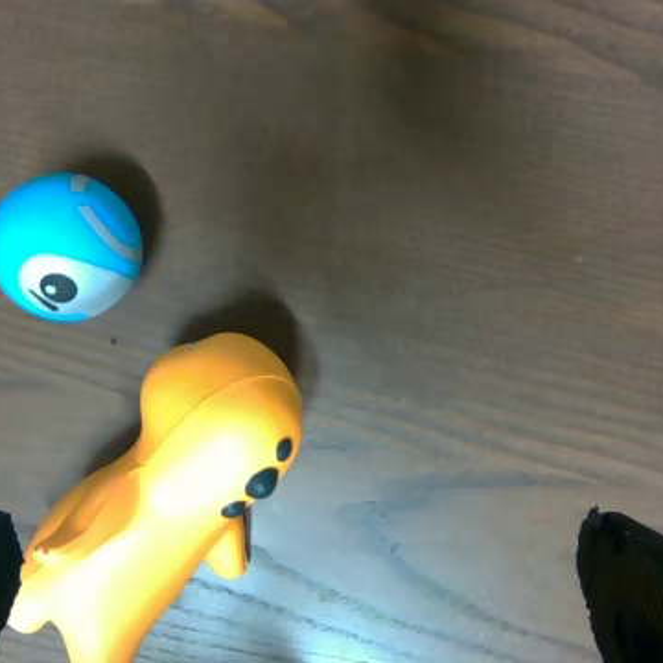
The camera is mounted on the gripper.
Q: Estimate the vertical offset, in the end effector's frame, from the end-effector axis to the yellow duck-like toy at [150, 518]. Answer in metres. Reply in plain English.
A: It's 0.078 metres down.
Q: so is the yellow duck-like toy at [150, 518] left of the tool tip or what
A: Yes
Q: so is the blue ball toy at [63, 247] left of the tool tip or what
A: Yes
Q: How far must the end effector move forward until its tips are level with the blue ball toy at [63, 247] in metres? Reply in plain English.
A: Estimated 0.136 metres.
